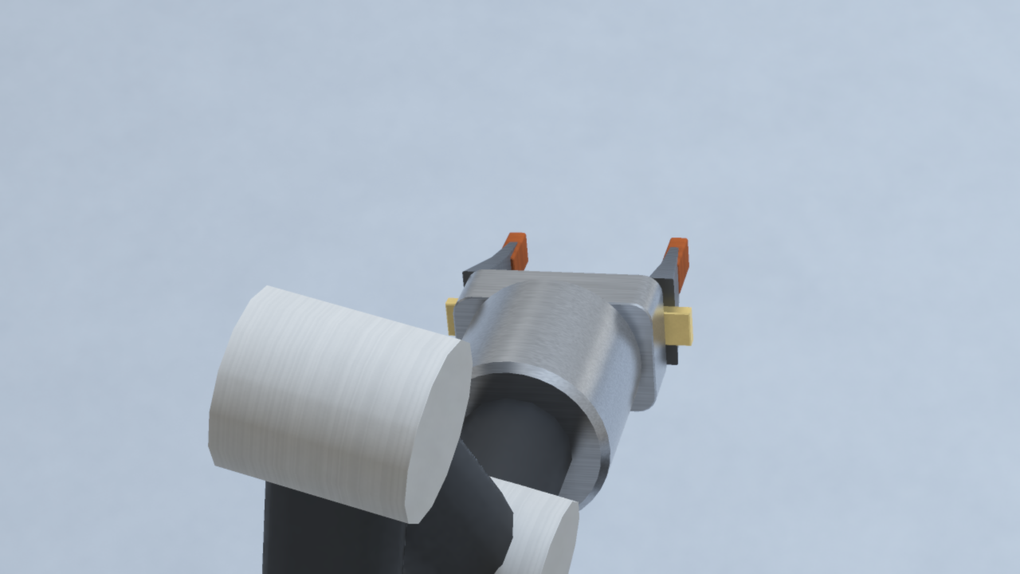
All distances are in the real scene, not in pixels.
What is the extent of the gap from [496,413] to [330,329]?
0.198 metres

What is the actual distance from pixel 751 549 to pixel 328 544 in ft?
2.308

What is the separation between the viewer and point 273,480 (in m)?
0.729

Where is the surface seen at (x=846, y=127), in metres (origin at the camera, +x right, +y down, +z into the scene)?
(0.224, -0.106, 1.655)

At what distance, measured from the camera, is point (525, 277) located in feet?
3.263

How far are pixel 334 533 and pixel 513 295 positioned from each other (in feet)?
0.790

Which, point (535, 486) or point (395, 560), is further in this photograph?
point (535, 486)

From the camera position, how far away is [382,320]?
0.728 metres

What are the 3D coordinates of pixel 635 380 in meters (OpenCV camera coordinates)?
(0.049, 0.036, 0.965)

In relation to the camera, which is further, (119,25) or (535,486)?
(119,25)

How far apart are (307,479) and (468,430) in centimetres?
19.0

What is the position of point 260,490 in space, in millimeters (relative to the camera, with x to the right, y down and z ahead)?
(-144, 117, 1434)

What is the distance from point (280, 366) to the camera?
2.338ft

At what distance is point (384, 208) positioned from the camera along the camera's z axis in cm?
159.3

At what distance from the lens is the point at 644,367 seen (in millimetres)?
981

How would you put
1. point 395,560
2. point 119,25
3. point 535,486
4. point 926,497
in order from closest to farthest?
point 395,560
point 535,486
point 926,497
point 119,25

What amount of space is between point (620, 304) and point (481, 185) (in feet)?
2.121

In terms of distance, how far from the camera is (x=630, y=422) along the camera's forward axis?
147.5 cm

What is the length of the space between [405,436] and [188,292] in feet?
2.798

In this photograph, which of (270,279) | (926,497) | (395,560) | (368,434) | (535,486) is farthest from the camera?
(270,279)

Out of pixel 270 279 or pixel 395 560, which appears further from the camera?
pixel 270 279

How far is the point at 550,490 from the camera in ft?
2.923

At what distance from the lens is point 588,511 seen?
142.9 cm
